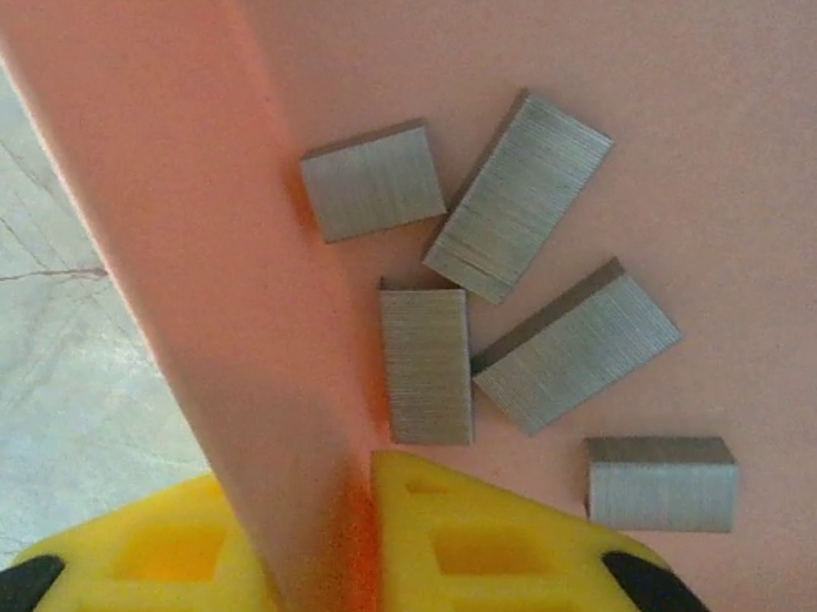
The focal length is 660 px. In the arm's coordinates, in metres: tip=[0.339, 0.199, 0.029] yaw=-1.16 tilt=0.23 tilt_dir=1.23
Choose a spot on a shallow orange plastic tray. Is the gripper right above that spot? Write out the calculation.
Shallow orange plastic tray: pixel (185, 45)
Spot straight below the gripper: (327, 486)
Error right in the image ≈ -0.016 m
Error up in the image ≈ 0.060 m
Image right, in the arm's axes = (cos(yaw), sin(yaw)) = (cos(-1.16), sin(-1.16)) = (0.399, -0.917)
Image up, in the arm's axes = (-sin(yaw), cos(yaw)) = (0.917, 0.399)
Move = error right · image right + error up · image up = -0.016 · (0.399, -0.917) + 0.060 · (0.917, 0.399) = (0.049, 0.039) m
Goal = tip + move = (0.339, 0.199) + (0.049, 0.039) = (0.388, 0.238) m
Distance to move = √(0.049² + 0.039²) = 0.063 m
Lined up (within 0.02 m)? 0.063 ≥ 0.02, so no
